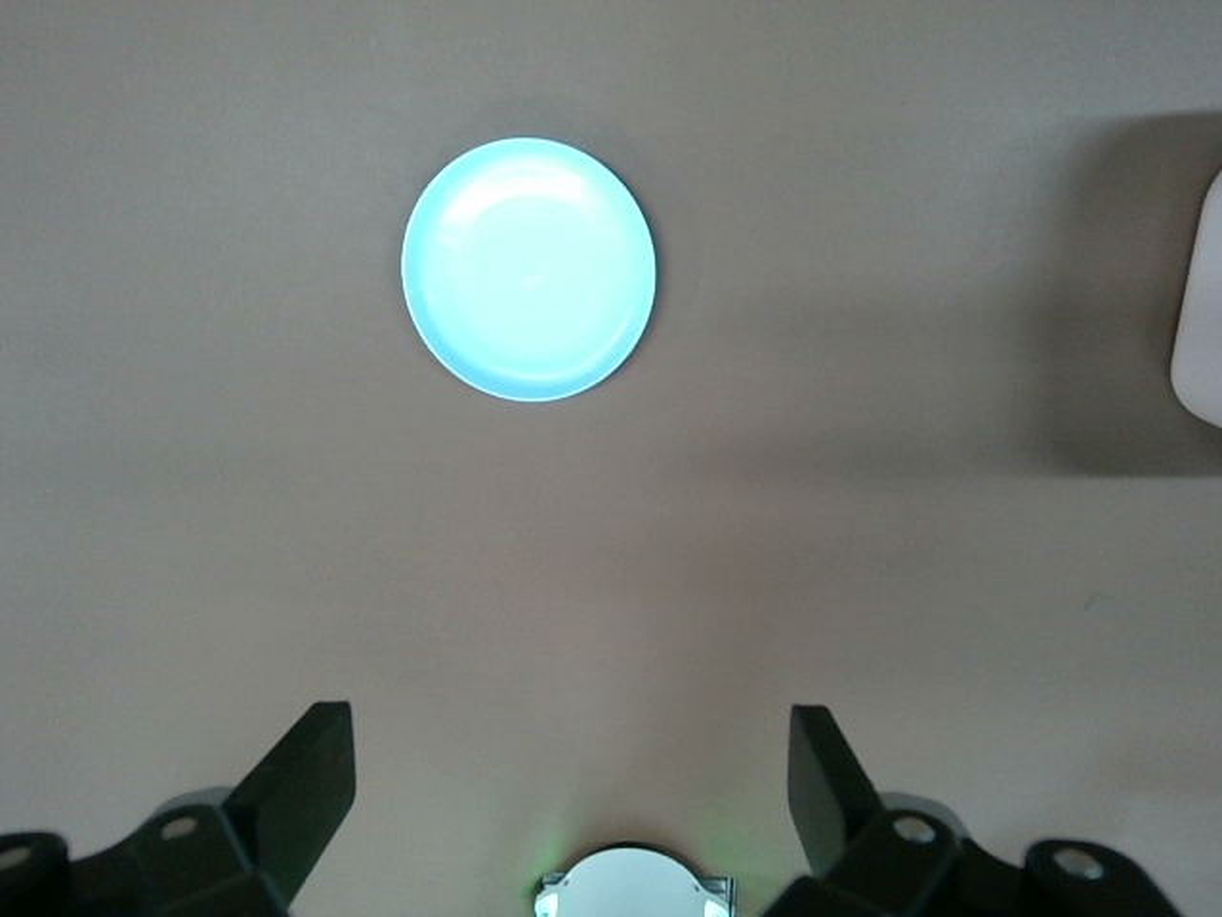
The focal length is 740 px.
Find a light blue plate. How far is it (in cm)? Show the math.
Position in the image: (527, 247)
Edges: (529, 138), (529, 400)
Span in the image = 400 - 138 = 262 px
True span ≈ 18.5 cm
Distance = focal length · true span / span in the image = 740 · 18.5 / 262 = 52.3 cm
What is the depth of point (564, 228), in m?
0.533
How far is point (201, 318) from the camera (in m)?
0.577
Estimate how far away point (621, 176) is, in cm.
52.7
